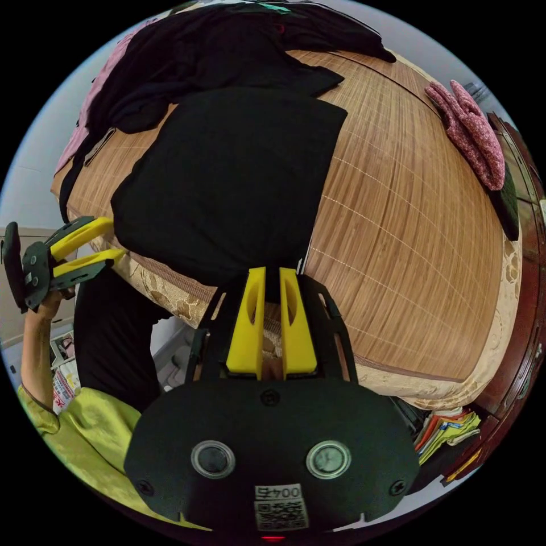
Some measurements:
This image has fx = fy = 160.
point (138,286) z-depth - 175 millimeters
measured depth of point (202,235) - 133 millimeters
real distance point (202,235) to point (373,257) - 177 millimeters
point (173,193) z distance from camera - 127 millimeters
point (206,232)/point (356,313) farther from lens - Point (356,313)
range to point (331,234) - 155 millimeters
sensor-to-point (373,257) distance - 154 millimeters
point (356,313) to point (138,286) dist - 282 millimeters
